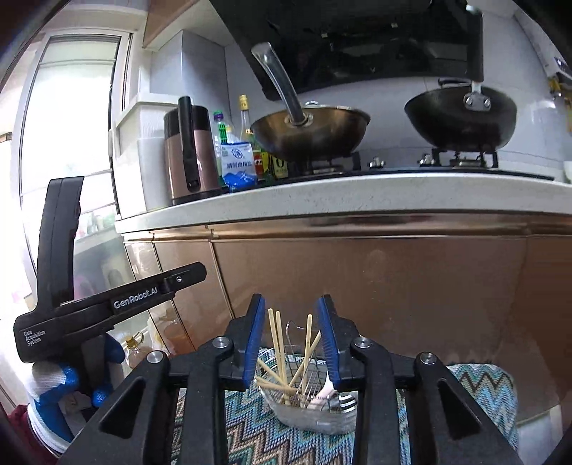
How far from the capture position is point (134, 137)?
47.5cm

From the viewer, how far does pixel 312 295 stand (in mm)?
361

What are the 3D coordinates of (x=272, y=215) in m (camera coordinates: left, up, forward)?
(0.028, 0.043, 0.335)

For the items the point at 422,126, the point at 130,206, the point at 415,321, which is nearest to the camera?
the point at 415,321

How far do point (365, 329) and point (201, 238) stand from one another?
36.3cm

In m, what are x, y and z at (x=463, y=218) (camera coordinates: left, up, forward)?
(-0.223, 0.032, 0.220)

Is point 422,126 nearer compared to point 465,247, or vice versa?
point 465,247

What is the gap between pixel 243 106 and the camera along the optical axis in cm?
65.0

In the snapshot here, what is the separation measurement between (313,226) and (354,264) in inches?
3.19

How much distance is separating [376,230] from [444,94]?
0.33 m

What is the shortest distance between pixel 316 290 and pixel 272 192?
0.17 meters

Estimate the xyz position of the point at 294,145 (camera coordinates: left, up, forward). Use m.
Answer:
(-0.008, 0.242, 0.503)

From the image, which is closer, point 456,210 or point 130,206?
point 456,210

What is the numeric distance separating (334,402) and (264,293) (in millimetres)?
241

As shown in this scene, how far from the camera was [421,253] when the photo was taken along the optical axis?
26.2 centimetres

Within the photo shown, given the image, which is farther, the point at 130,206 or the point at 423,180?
the point at 130,206

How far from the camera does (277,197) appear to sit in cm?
32.1

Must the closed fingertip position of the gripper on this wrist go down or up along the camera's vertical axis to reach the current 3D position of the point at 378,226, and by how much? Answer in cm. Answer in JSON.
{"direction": "up", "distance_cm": 5.9}

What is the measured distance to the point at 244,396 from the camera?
32.8 centimetres

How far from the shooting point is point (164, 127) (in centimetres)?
46.0

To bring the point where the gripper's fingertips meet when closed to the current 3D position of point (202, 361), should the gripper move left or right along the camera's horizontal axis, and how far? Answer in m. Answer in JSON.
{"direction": "left", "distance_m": 0.035}

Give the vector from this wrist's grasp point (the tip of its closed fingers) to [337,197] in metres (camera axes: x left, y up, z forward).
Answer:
(-0.060, 0.097, 0.153)

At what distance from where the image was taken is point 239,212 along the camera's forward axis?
1.182 ft

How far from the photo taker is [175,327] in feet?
2.17

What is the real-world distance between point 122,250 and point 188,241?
709 mm

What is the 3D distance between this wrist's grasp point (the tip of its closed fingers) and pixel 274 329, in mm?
169

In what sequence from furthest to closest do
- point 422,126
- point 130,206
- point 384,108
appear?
1. point 384,108
2. point 130,206
3. point 422,126
